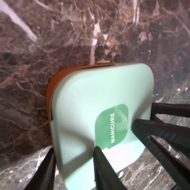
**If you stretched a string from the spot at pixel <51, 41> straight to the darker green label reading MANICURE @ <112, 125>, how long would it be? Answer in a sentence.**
From the spot at pixel <51, 41> to the darker green label reading MANICURE @ <112, 125> it is 81 mm.

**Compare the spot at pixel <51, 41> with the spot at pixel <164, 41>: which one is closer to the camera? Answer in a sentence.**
Measured from the camera, the closer of the spot at pixel <51, 41> and the spot at pixel <164, 41> is the spot at pixel <51, 41>.

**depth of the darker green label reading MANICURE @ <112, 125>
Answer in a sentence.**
In this image, the depth of the darker green label reading MANICURE @ <112, 125> is roughly 94 mm.

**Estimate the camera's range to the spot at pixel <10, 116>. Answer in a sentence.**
The z-distance from the camera to the spot at pixel <10, 116> is 72 mm.

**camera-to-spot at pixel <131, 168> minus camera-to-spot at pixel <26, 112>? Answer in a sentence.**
Depth-wise, the spot at pixel <131, 168> exceeds the spot at pixel <26, 112> by 114 mm.

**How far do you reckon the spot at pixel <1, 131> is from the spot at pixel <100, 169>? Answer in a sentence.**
The segment joining the spot at pixel <1, 131> and the spot at pixel <100, 169> has a length of 78 mm.

